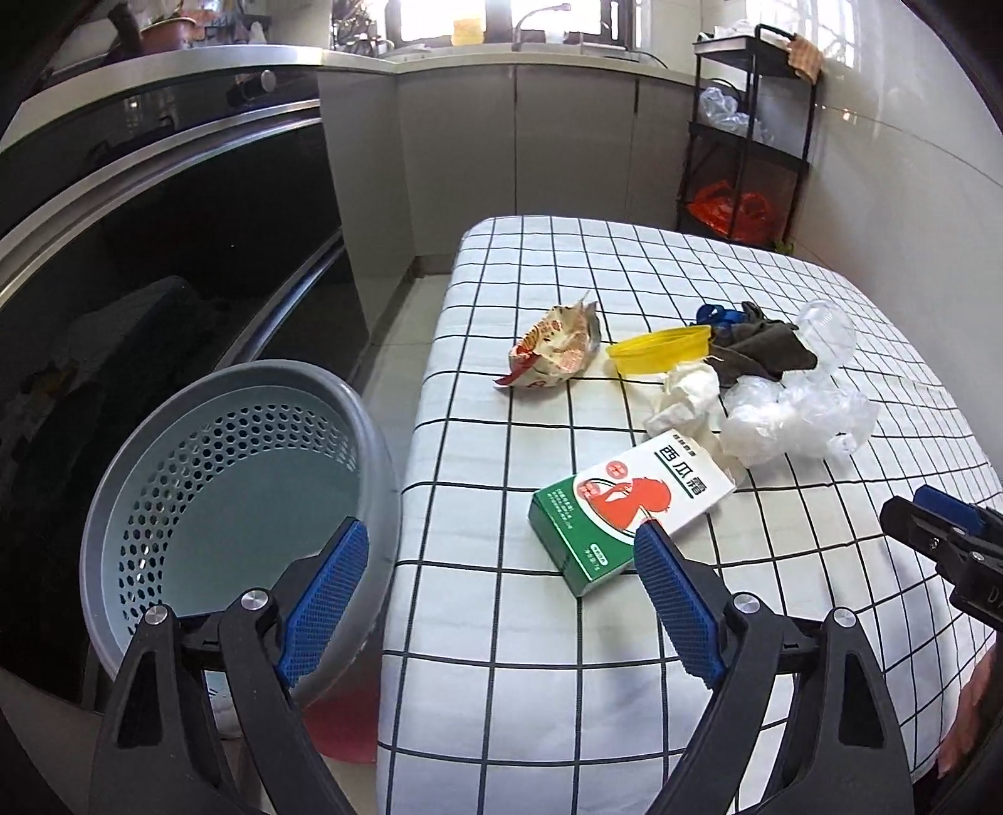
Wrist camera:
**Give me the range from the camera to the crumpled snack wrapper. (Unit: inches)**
11.0

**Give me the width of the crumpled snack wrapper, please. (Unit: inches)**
1.9

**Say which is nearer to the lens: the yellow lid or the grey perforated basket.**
yellow lid

